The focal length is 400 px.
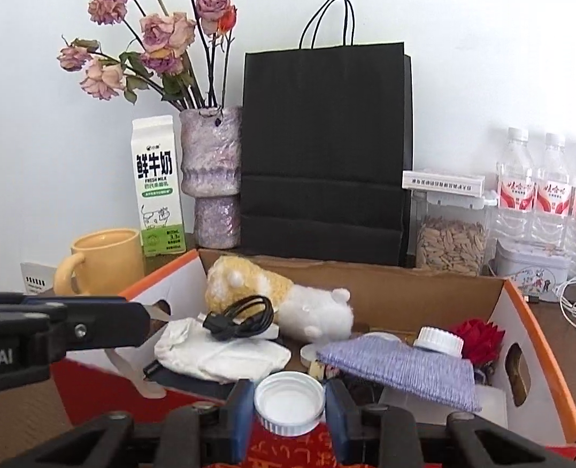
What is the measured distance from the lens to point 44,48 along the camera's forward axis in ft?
2.896

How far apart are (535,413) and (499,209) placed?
1.302 ft

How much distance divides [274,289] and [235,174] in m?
0.331

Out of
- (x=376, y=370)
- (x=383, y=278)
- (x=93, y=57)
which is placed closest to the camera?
(x=376, y=370)

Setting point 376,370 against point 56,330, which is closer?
point 56,330

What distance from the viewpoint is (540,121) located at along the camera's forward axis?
0.512m

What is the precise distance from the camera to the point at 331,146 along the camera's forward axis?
55.3cm

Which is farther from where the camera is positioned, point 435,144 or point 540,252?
point 435,144

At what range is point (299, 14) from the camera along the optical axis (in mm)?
621

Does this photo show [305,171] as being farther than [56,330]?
Yes

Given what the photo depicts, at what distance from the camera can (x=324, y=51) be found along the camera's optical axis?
53.3 cm

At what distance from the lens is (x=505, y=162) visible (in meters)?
0.532

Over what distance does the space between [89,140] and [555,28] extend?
99.7cm

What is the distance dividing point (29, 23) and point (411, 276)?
49.10 inches

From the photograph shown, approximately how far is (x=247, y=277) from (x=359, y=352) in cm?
12.7

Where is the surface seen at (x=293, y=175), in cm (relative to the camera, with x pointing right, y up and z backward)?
(0.8, 8.7, -58.6)

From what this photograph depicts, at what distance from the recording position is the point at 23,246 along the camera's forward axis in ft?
3.699

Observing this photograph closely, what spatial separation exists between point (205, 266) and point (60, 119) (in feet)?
2.594

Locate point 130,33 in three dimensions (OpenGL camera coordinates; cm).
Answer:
(-34.3, 45.9, -75.9)

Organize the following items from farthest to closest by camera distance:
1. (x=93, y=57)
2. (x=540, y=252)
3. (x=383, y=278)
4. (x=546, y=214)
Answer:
(x=93, y=57), (x=546, y=214), (x=540, y=252), (x=383, y=278)

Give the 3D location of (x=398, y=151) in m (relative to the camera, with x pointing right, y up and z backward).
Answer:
(0.145, 0.113, -0.508)

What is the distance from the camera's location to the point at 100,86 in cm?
54.8

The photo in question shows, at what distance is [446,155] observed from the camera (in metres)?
0.590
